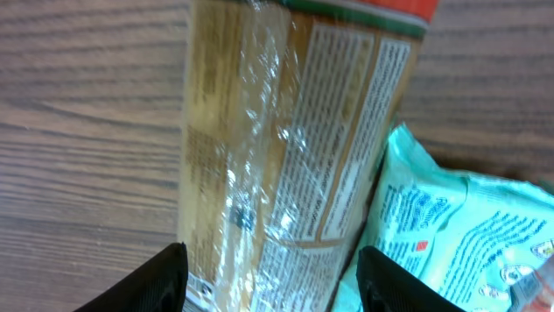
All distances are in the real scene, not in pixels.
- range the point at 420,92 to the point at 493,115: 33 millimeters.
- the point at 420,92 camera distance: 119 millimeters.
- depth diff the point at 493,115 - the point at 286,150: 26 millimeters.
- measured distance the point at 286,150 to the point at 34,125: 137 millimeters.
